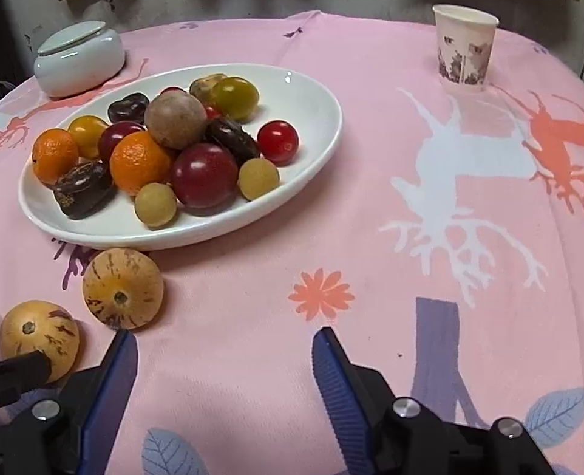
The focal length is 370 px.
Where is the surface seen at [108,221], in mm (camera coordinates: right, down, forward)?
(-122, -11, 229)

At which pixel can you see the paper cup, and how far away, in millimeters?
(465, 46), 310 millimeters

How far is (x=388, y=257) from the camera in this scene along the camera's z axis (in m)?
0.207

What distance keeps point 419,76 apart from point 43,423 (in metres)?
0.423

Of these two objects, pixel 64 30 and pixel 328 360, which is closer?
pixel 328 360

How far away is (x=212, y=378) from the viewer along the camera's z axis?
0.533ft

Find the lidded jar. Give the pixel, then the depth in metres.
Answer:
(79, 58), 0.395 metres

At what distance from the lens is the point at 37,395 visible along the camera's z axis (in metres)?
0.148

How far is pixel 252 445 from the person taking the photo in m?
0.140

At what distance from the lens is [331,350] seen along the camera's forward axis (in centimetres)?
10.8

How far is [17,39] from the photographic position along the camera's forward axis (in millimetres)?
1080

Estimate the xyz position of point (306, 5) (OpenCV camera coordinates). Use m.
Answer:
(0.066, -0.648, 0.908)

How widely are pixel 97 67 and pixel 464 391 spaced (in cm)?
52.8

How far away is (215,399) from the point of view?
155 millimetres

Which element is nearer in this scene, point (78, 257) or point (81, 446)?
point (81, 446)

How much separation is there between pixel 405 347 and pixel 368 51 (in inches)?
14.87

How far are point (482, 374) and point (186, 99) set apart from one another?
8.76 inches

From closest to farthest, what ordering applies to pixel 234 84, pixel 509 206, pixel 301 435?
pixel 301 435
pixel 509 206
pixel 234 84

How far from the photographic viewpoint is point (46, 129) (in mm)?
356
